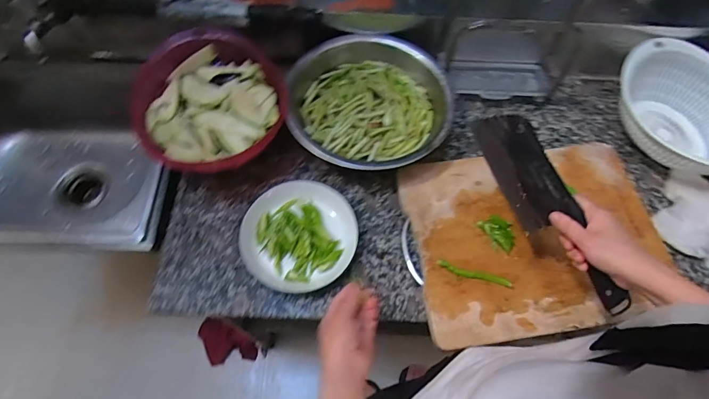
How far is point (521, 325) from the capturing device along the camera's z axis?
0.547 meters

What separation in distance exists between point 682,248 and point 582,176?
0.590ft

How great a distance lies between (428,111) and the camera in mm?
673

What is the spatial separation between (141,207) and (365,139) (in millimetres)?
375

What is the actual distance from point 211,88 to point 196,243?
0.839 ft

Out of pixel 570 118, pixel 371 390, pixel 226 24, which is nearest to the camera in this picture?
pixel 226 24

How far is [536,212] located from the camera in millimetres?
501

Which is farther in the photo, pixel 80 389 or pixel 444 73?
pixel 80 389

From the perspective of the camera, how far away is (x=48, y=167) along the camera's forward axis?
0.860 meters

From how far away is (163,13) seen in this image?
0.629m

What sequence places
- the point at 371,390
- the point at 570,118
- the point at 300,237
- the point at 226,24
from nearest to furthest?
the point at 300,237 < the point at 226,24 < the point at 570,118 < the point at 371,390

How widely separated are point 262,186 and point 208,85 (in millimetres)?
190

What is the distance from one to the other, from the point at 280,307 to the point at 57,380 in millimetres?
1042

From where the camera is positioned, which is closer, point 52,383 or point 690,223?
point 690,223

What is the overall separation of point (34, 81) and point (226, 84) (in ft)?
1.485

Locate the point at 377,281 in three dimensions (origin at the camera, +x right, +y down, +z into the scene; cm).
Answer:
(3.4, 12.3, 58.5)

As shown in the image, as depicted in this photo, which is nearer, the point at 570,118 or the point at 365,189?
the point at 365,189

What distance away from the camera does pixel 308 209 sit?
616 millimetres

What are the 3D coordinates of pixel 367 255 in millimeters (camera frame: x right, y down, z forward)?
(19, 85, 600)

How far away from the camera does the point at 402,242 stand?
60.1 cm

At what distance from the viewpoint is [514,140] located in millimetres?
497

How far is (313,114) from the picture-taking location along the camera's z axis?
0.661 m

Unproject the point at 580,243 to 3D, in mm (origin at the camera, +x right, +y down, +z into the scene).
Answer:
(257, 50, 445)
